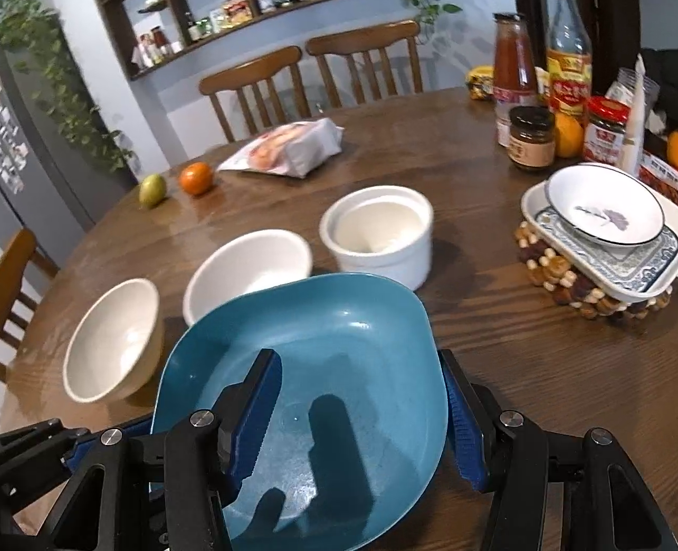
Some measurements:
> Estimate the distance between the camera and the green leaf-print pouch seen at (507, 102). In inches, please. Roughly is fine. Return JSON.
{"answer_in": null}
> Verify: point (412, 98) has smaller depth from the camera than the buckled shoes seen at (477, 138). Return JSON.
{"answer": null}
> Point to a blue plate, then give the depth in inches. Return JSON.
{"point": [335, 358], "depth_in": 6}
